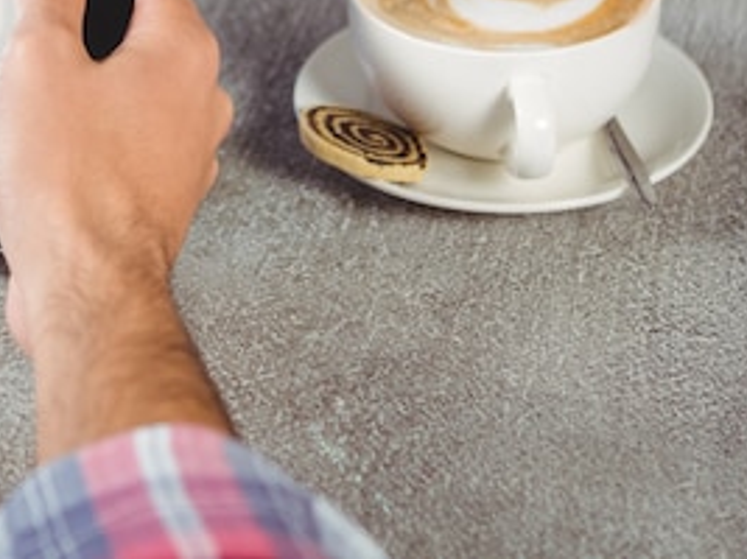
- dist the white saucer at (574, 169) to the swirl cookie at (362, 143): 77 millimetres
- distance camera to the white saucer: 1049 millimetres
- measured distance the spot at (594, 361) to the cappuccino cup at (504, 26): 127 millimetres
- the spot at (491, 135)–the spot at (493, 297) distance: 59 millimetres
